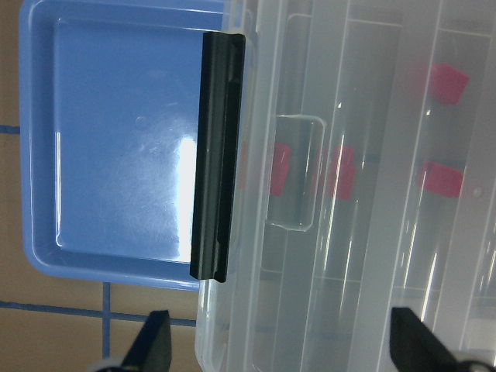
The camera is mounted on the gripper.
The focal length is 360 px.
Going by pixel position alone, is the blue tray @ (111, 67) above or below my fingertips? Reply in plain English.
In the 2D image, the blue tray @ (111, 67) is above the fingertips.
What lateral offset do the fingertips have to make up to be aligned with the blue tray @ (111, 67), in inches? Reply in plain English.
I need to move sideways to line up with the blue tray @ (111, 67), and the move is 6.9 inches to the left.
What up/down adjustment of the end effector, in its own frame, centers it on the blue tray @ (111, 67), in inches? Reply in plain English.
The up/down move of the end effector in its own frame that lines it up with the blue tray @ (111, 67) is 6.5 inches up.
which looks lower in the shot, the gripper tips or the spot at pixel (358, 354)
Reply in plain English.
In the shot, the spot at pixel (358, 354) appears lower than the gripper tips.
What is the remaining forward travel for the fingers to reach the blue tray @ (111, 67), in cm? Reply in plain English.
The forward offset of the blue tray @ (111, 67) from the gripper's fingertips along the approach axis is 27.5 centimeters.
